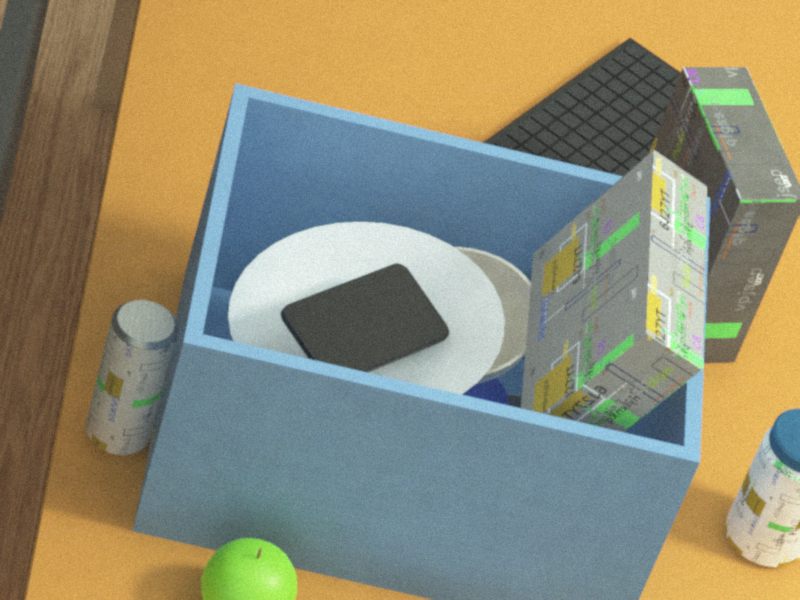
Question: So how far away from us is the point at 299,203 in this picture?
Answer: Roughly 2.76 m.

Question: I'd like the distance from the camera to the phone at 366,320.
Answer: Maybe 2.59 m.

Question: How far away does the can at 131,377 sit from the point where this was shot?
Answer: The camera is 2.61 m from the can at 131,377.

Question: Distance from camera to the point at 639,545: does it exceed 6.1 m?
Answer: No.

Question: Is the point at 483,194 nearer than 1.2 m to the camera or not?
Answer: No.

Question: What's the straight distance from the point at 639,545 over to the box at 619,301?
Answer: Somewhere around 0.20 m.

Question: Which of these is closer to the viewer: the box at 619,301 or the point at 133,9?
Answer: Looks like the box at 619,301.

Question: what is distance of the point at 371,355 to the camera
Answer: 2.57 m or so.

